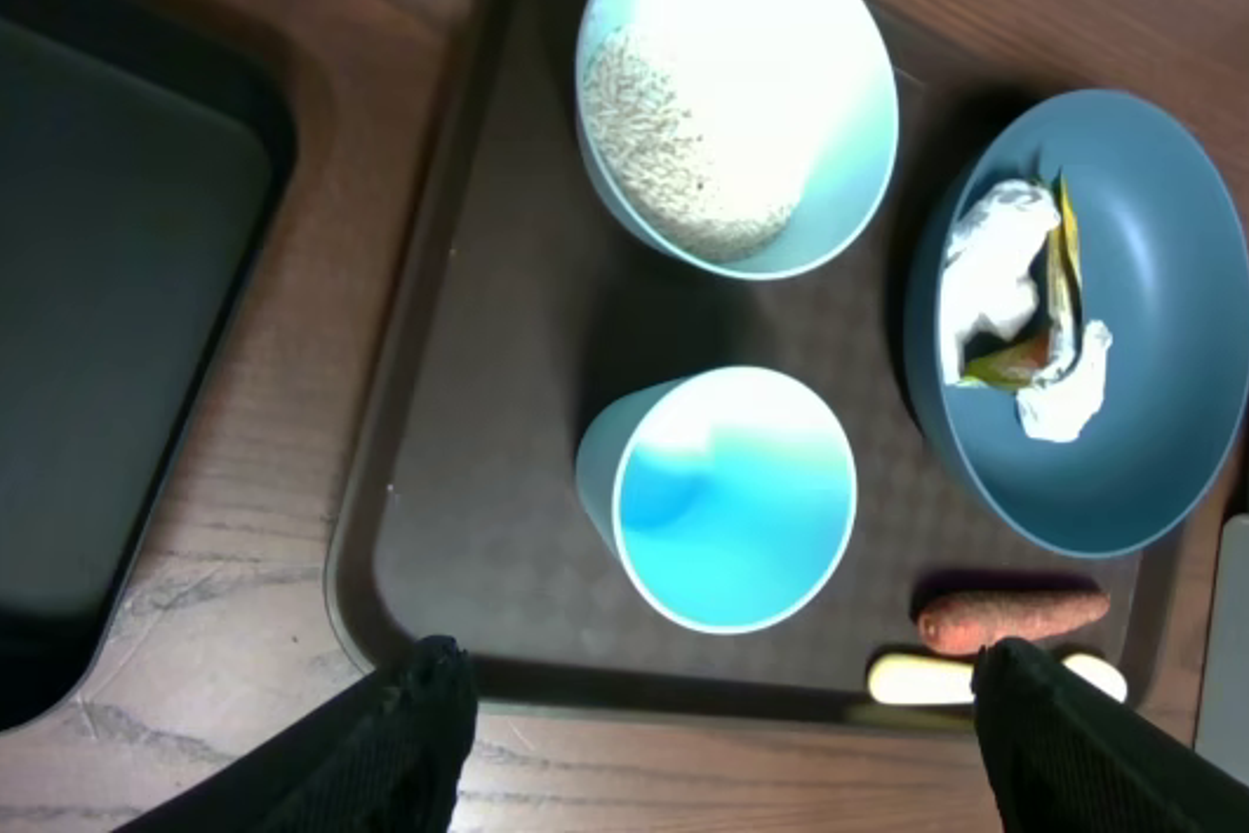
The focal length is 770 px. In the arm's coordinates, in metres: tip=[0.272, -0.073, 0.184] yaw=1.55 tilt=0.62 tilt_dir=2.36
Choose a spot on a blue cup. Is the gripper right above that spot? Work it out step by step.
Blue cup: pixel (711, 467)
Where the gripper would land: (476, 492)
Error right in the image ≈ 0.086 m
Error up in the image ≈ 0.007 m
Image right, in the arm's axes = (cos(yaw), sin(yaw)) = (cos(1.55), sin(1.55)) = (0.021, 1.000)
Image up, in the arm's axes = (-sin(yaw), cos(yaw)) = (-1.000, 0.021)
Move = error right * image right + error up * image up = 0.086 * (0.021, 1.000) + 0.007 * (-1.000, 0.021) = (-0.005, 0.086) m
Target = tip + move = (0.272, -0.073) + (-0.005, 0.086) = (0.267, 0.013) m
Distance to move = sqrt((-0.005)^2 + 0.086^2) = 0.086 m
Lined up (within 0.02 m)? 0.086 >= 0.02, so no
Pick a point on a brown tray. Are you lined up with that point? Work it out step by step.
Brown tray: pixel (551, 318)
Where the gripper would land: (476, 492)
Error right in the image ≈ 0.026 m
Error up in the image ≈ 0.062 m
Image right, in the arm's axes = (cos(yaw), sin(yaw)) = (cos(1.55), sin(1.55)) = (0.021, 1.000)
Image up, in the arm's axes = (-sin(yaw), cos(yaw)) = (-1.000, 0.021)
Move = error right * image right + error up * image up = 0.026 * (0.021, 1.000) + 0.062 * (-1.000, 0.021) = (-0.061, 0.027) m
Target = tip + move = (0.272, -0.073) + (-0.061, 0.027) = (0.211, -0.046) m
Distance to move = sqrt((-0.061)^2 + 0.027^2) = 0.067 m
Lined up (within 0.02 m)? 0.067 >= 0.02, so no
